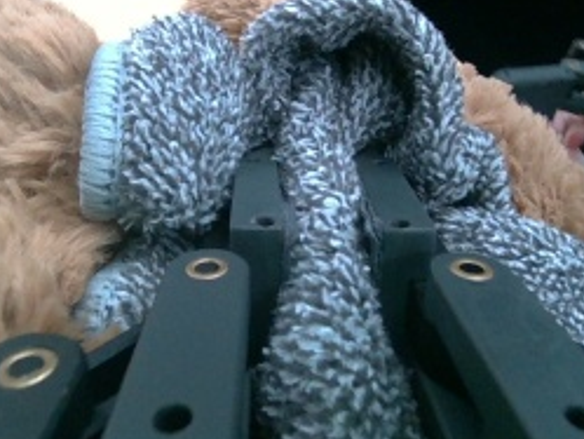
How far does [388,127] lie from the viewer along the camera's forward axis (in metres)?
0.112

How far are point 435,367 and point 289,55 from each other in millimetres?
64

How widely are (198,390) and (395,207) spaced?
49 millimetres

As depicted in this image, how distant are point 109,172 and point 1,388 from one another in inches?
1.71

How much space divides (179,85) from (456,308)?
0.062 meters

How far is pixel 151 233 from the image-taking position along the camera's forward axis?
0.308 ft

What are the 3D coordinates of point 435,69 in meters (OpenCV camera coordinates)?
(0.028, -0.030, 0.100)

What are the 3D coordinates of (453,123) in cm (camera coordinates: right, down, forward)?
(3.2, -1.9, 10.2)

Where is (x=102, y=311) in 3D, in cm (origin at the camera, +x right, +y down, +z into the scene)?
(-3.4, 1.6, 9.0)

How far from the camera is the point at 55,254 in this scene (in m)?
0.091

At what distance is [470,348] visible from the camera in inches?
2.45

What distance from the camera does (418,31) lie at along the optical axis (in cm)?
9.8

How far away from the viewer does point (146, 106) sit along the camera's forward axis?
9.1cm

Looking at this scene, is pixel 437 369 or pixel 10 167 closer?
pixel 437 369

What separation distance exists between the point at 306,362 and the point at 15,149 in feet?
0.226

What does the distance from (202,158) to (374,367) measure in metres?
0.047

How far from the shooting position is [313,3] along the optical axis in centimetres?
9.7

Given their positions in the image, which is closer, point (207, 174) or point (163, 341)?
point (163, 341)

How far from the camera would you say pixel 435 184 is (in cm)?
10.4

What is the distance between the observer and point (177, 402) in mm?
53

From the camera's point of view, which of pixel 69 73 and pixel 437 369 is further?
pixel 69 73
